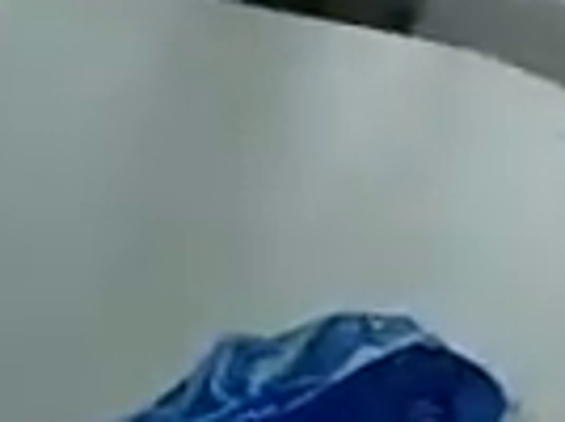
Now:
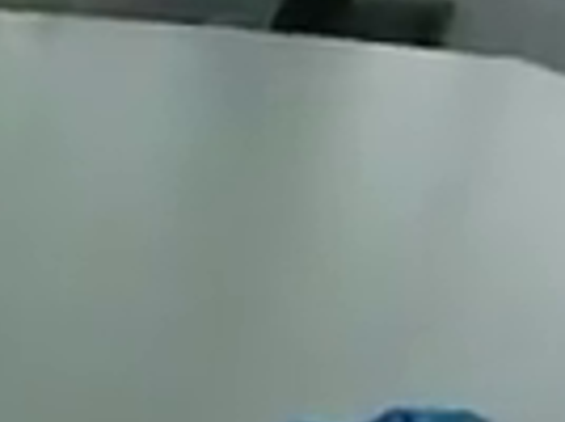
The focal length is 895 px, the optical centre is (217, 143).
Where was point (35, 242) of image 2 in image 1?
[19, 157]
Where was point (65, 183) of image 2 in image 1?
[46, 111]
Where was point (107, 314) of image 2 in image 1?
[81, 221]
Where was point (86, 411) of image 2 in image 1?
[60, 297]
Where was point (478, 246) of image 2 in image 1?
[423, 201]
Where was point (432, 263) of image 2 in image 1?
[379, 210]
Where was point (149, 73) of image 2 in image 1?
[127, 26]
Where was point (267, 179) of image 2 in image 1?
[232, 125]
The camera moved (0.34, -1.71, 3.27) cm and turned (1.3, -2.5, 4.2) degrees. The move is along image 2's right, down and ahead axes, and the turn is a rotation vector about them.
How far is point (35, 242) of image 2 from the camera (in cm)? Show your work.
Same point in image 1: (19, 157)
Lens distortion: small
With the camera's turn undone = (19, 157) rotated by (-1.3, 2.5, -4.2) degrees = (62, 190)
Shift in y = 190 - 242 = -52 px
Pixels from centre = 190 - 143 = 47 px
Depth = (focal length * move down - pixels from centre * move ahead) / shift = (895 * (-1.71) - 47 * 3.27) / (-52) = (-1530.45 - 153.69) / (-52) = -1684.14 / (-52) = 32.4 cm
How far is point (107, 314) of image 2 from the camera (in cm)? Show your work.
Same point in image 1: (81, 221)
Lens distortion: small
With the camera's turn undone = (81, 221) rotated by (-1.3, 2.5, -4.2) degrees = (127, 249)
Shift in y = 249 - 314 = -65 px
Pixels from centre = 249 - 143 = 106 px
Depth = (focal length * move down - pixels from centre * move ahead) / shift = (895 * (-1.71) - 106 * 3.27) / (-65) = (-1530.45 - 346.62) / (-65) = -1877.07 / (-65) = 28.9 cm
